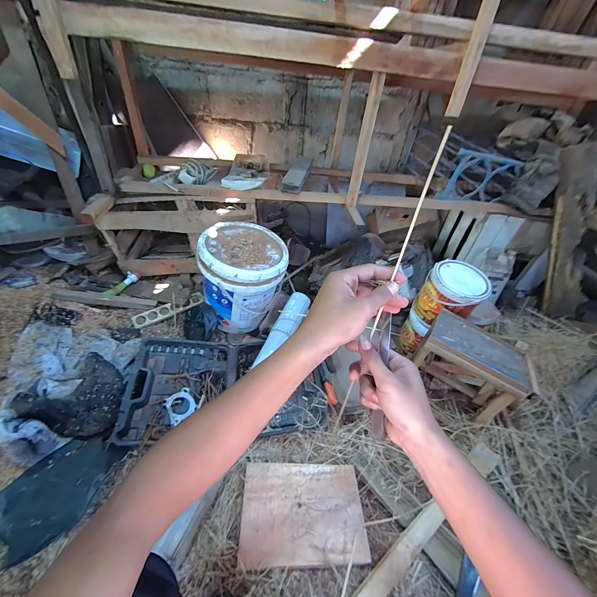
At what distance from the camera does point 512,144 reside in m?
1.159

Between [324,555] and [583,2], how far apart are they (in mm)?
2243

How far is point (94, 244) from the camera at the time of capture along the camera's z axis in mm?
1233

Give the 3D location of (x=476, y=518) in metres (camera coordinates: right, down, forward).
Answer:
(0.172, 0.213, 0.256)

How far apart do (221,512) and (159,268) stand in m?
0.934

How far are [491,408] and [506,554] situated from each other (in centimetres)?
61.4

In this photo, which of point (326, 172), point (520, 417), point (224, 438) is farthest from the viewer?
point (326, 172)

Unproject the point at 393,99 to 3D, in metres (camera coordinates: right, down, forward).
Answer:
(0.464, -0.974, 1.296)

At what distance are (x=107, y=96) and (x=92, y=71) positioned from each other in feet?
0.306

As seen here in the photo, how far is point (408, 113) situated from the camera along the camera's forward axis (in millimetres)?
1339

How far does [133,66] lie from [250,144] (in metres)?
0.565

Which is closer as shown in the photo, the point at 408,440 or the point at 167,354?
the point at 408,440

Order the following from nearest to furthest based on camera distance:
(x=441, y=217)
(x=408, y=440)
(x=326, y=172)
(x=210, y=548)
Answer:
(x=408, y=440), (x=210, y=548), (x=326, y=172), (x=441, y=217)

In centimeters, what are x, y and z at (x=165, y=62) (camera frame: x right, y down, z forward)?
(-58.6, -104.3, 116.9)

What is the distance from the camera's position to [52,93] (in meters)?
1.121

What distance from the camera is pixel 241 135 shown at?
1362mm

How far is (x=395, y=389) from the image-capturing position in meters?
0.306

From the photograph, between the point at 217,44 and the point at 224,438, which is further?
the point at 217,44

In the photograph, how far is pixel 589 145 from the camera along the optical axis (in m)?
1.015

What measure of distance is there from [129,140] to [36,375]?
1.113m

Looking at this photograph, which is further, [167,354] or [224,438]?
[167,354]

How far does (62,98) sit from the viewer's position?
117.6 centimetres

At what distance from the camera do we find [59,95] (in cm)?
116.2
